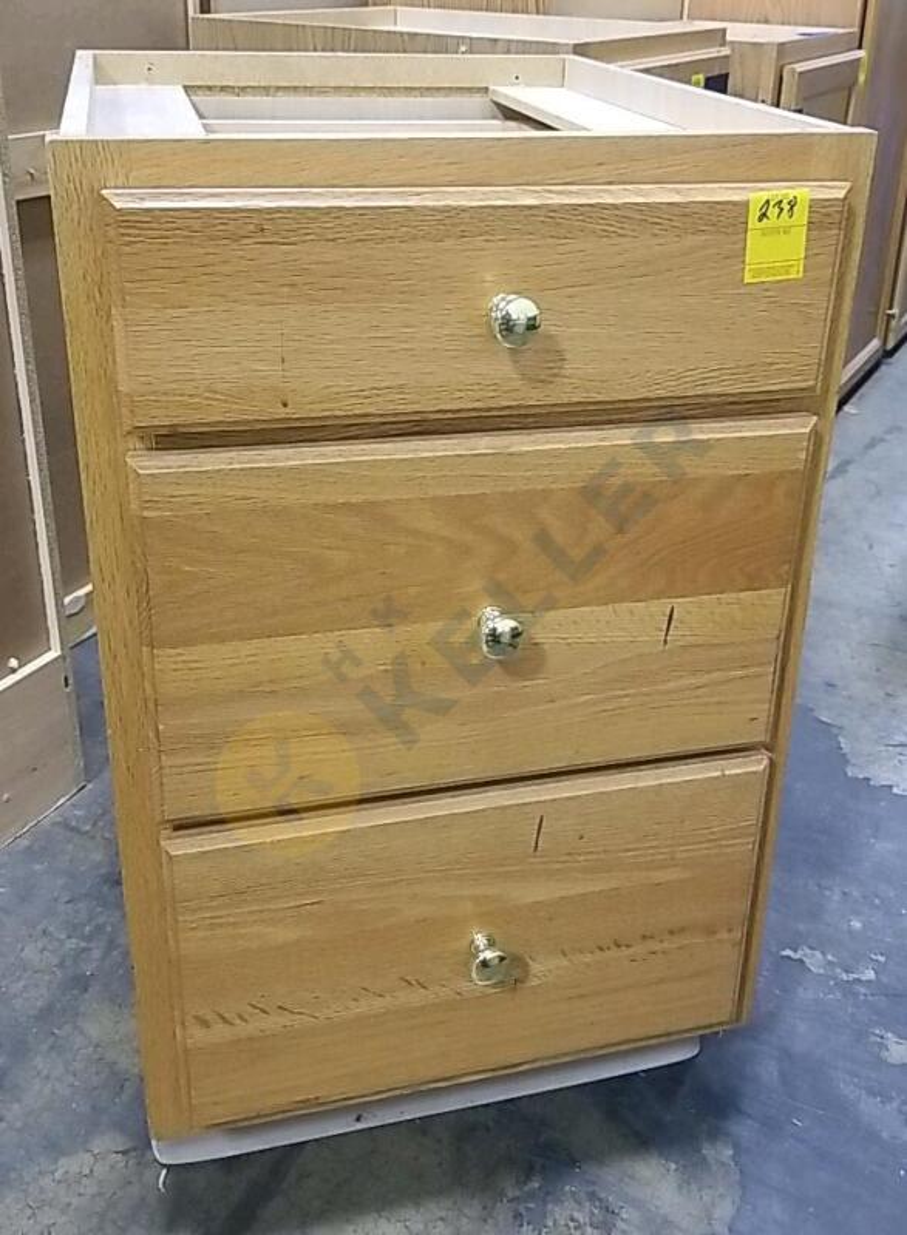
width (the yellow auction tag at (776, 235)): 3.5 centimetres
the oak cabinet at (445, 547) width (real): 43.9 centimetres
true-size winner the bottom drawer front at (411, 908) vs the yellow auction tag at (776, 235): The bottom drawer front
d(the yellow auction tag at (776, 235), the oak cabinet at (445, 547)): 26.7 centimetres
